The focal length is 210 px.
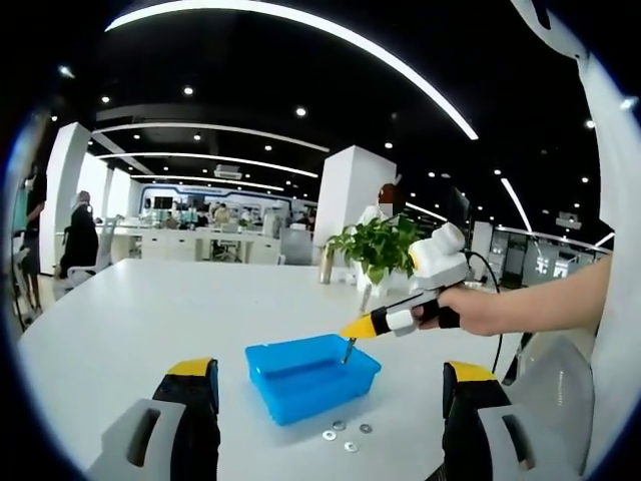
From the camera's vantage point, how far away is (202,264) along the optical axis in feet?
2.99

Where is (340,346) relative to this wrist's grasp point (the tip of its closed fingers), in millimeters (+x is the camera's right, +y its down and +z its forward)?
(9, 90, 235)

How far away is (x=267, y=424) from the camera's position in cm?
19.3

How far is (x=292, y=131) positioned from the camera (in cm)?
294.6

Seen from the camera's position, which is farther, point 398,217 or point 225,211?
point 225,211

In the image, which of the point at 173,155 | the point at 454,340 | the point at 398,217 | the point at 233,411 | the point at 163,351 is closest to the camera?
the point at 233,411

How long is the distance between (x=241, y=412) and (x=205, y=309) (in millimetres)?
345

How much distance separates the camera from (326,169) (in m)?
3.50

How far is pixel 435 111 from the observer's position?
1824mm

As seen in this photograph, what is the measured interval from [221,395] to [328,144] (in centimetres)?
378.3

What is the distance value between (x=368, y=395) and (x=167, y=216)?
202.91 inches

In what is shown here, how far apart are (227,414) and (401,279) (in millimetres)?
1200

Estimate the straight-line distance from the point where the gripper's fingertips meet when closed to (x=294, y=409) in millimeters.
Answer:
146

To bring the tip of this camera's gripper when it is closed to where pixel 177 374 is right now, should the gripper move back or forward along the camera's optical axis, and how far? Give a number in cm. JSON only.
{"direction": "back", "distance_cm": 4.5}

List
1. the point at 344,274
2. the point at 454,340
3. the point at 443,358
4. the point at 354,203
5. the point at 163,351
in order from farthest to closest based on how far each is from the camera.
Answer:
the point at 354,203 > the point at 344,274 > the point at 454,340 > the point at 443,358 > the point at 163,351

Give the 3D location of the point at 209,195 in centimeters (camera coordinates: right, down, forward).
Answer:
(-306.2, -163.2, 445.2)

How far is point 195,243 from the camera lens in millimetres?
2093

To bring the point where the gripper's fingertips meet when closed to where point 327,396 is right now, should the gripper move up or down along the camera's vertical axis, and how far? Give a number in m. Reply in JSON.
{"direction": "down", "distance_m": 0.108}

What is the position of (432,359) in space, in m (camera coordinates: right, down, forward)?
(0.215, 0.211, 0.387)

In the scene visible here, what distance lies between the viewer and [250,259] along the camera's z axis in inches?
105.82

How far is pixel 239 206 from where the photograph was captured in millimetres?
4753

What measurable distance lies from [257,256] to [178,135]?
2965 mm

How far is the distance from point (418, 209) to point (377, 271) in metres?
4.53

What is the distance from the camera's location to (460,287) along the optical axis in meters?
0.23

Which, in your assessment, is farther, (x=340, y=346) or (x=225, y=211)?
(x=225, y=211)

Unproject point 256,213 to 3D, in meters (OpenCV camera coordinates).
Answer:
(-1.878, -1.174, 4.917)

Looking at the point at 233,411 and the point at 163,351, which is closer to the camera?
the point at 233,411
